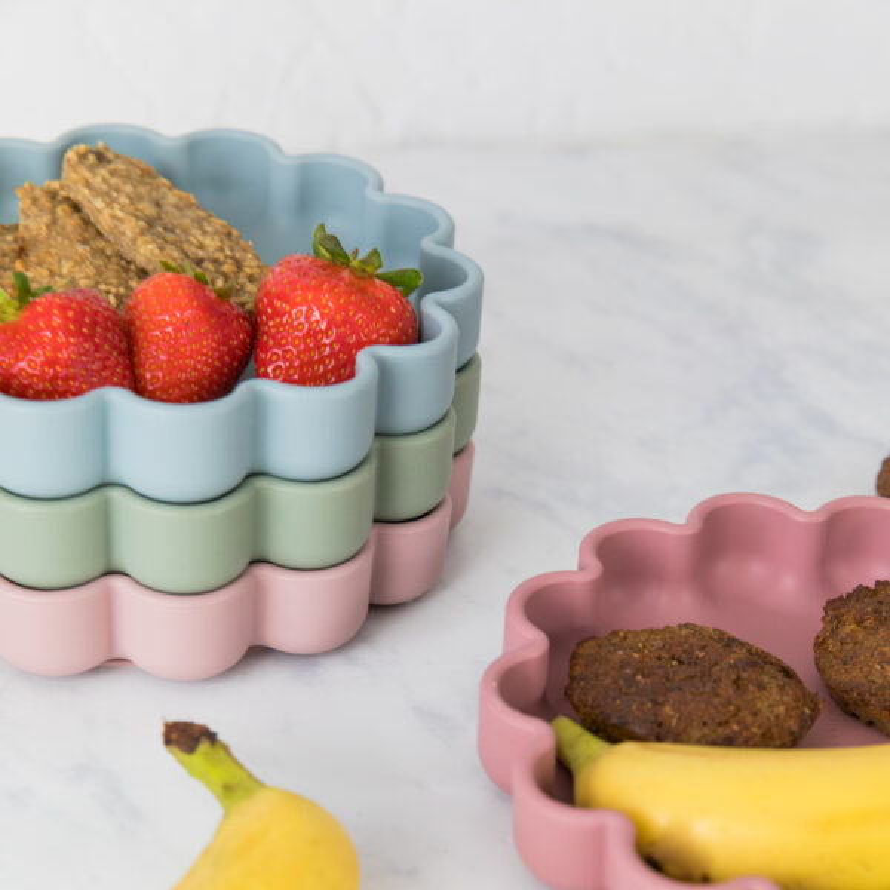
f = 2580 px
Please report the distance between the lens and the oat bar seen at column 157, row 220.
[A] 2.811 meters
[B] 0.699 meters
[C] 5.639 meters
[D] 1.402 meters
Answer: [B] 0.699 meters
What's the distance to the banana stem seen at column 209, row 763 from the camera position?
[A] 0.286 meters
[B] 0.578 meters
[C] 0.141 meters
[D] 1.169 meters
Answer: [B] 0.578 meters
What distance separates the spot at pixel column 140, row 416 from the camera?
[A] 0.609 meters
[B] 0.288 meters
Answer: [A] 0.609 meters
